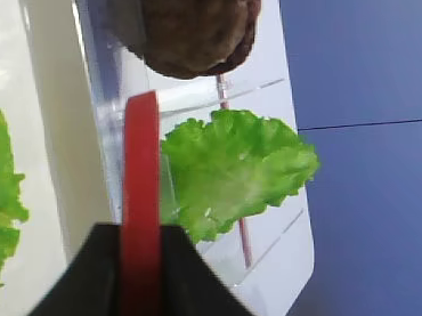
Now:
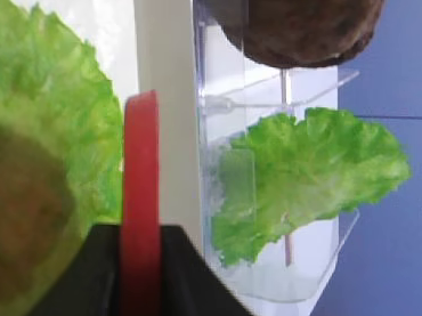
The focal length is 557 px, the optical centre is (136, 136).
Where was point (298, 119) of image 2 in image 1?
[205, 122]
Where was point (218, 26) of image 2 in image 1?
[124, 47]
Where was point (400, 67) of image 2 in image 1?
[368, 76]
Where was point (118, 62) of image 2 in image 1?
[14, 81]
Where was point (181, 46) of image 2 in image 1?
[74, 64]
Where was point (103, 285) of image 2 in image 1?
on the gripper
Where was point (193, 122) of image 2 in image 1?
[93, 130]
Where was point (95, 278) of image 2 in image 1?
on the gripper
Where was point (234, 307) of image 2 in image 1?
on the gripper
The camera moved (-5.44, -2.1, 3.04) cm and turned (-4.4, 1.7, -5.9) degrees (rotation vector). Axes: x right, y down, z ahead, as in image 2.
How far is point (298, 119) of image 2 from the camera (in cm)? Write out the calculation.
In image 1: (205, 122)
Lens distortion: small
With the camera's turn undone = (205, 122) rotated by (4.4, -1.7, 5.9) degrees = (192, 86)
Disparity in x = 192 − 298 = -106 px
Pixels from centre = 192 − 136 = 56 px
Depth = (focal length × move right − pixels from centre × move ahead) / disparity = (557 × (-5.44) − 56 × 3.04) / (-106) = (-3030.08 − 170.24) / (-106) = -3200.32 / (-106) = 30.2 cm
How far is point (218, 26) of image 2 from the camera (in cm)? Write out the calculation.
In image 1: (124, 47)
Lens distortion: small
With the camera's turn undone = (124, 47) rotated by (4.4, -1.7, 5.9) degrees = (119, 1)
Disparity in x = 119 − 218 = -99 px
Pixels from centre = 119 − 136 = -17 px
Depth = (focal length × move right − pixels from centre × move ahead) / disparity = (557 × (-5.44) − (-17) × 3.04) / (-99) = (-3030.08 − (-51.68)) / (-99) = -2978.4 / (-99) = 30.1 cm
